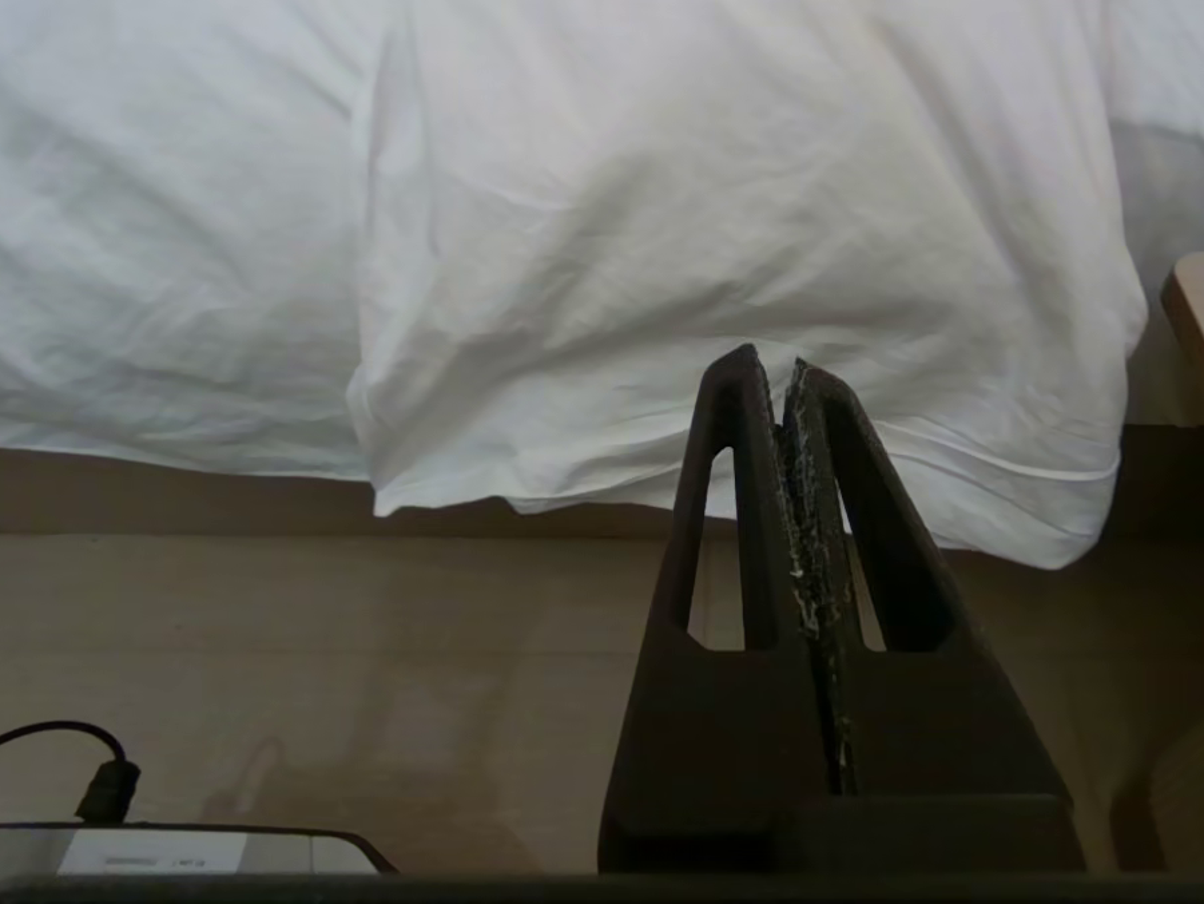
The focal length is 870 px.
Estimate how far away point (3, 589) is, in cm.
87.3
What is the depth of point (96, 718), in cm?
79.1
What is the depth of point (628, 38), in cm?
38.0
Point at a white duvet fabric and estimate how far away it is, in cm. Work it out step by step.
Pixel: (718, 146)
Opposite edges: (362, 231), (1126, 257)
Apparent size = √((1126 − 362)² + (257 − 231)²) = 764 px
Physical size ≈ 35.6 cm
Distance from the camera = focal length × physical size / apparent size = 870 × 35.6 / 764 = 40.5 cm
